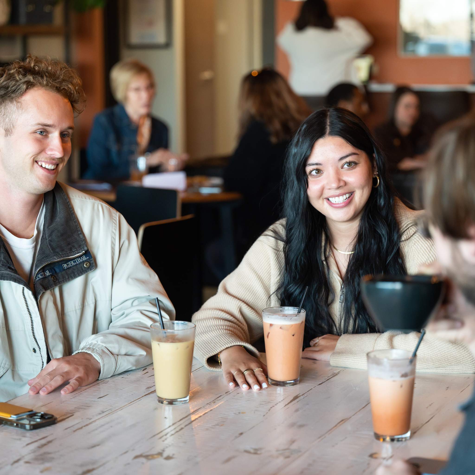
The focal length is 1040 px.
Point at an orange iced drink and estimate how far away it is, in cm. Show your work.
Location: (391, 393)
Endpoints: (389, 349), (392, 441)
Apparent size = √((392 − 389)² + (441 − 349)²) = 92 px
Real size ≈ 16.1 cm
Distance from the camera = focal length × real size ÷ apparent size = 1040 × 16.1 ÷ 92 = 182.0 cm
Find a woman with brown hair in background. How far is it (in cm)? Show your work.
Location: (261, 150)
Endpoints: (223, 276), (272, 69)
Apparent size = √((272 − 223)² + (276 − 69)²) = 213 px
Real size ≈ 79.3 cm
Distance from the camera = focal length × real size ÷ apparent size = 1040 × 79.3 ÷ 213 = 387.2 cm
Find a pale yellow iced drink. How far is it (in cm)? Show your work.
Location: (173, 360)
Endpoints: (172, 404), (173, 321)
Apparent size = √((173 − 172)² + (404 − 321)²) = 83 px
Real size ≈ 15.8 cm
Distance from the camera = focal length × real size ÷ apparent size = 1040 × 15.8 ÷ 83 = 198.0 cm
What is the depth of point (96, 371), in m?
2.083
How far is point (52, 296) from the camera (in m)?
2.292
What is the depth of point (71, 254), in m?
2.297
